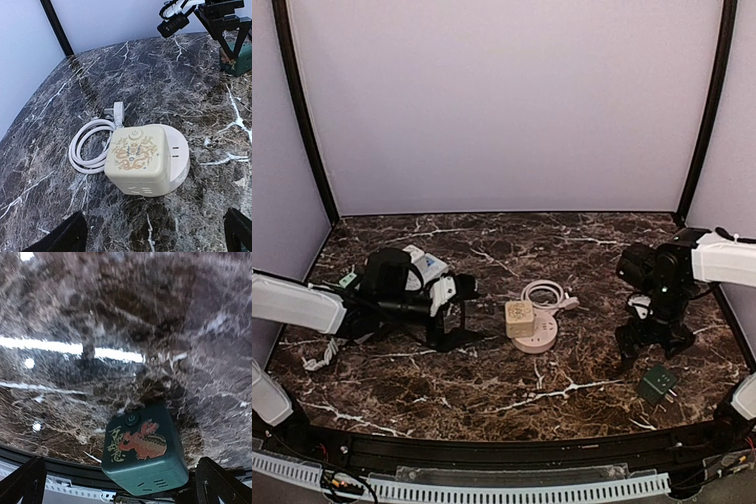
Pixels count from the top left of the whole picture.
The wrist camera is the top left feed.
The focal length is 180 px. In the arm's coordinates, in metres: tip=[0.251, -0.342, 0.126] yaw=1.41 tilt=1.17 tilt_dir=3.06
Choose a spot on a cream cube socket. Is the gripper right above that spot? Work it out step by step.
Cream cube socket: pixel (135, 157)
Going straight down, the gripper lands at: (175, 241)
Error right in the picture ≈ -0.024 m
Error up in the picture ≈ 0.066 m
Picture right, in the arm's axes = (cos(yaw), sin(yaw)) = (cos(1.41), sin(1.41)) = (0.160, 0.987)
Picture up, in the arm's axes = (-sin(yaw), cos(yaw)) = (-0.987, 0.160)
Move = error right × picture right + error up × picture up = -0.024 × (0.160, 0.987) + 0.066 × (-0.987, 0.160) = (-0.069, -0.013) m
New position = tip + move = (0.251, -0.342) + (-0.069, -0.013) = (0.182, -0.355) m
Length of the move = √((-0.069)² + (-0.013)²) = 0.070 m
Lined up (within 0.02 m)? 0.070 ≥ 0.02, so no
